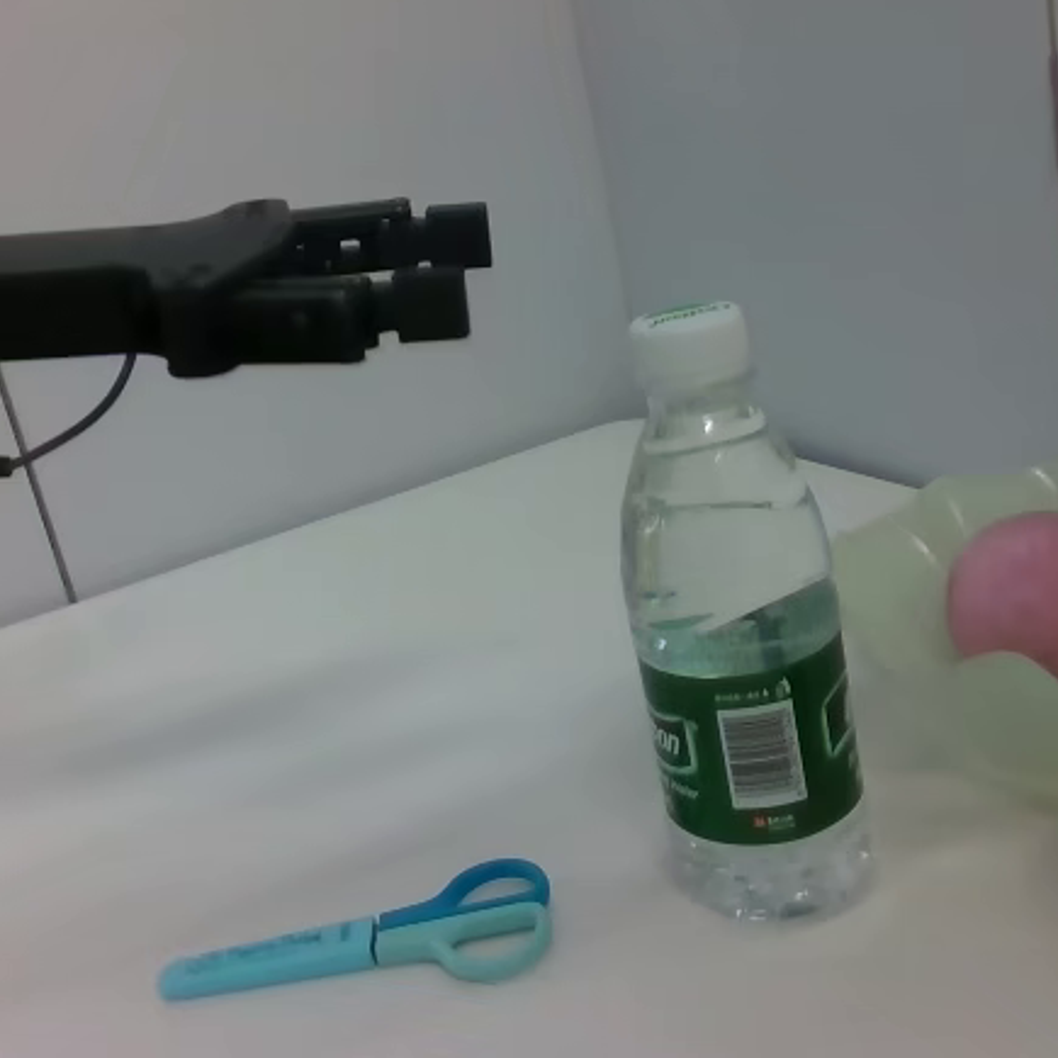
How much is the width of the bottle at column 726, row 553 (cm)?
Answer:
5.7 centimeters.
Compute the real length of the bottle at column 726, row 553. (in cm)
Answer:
18.0 centimeters.
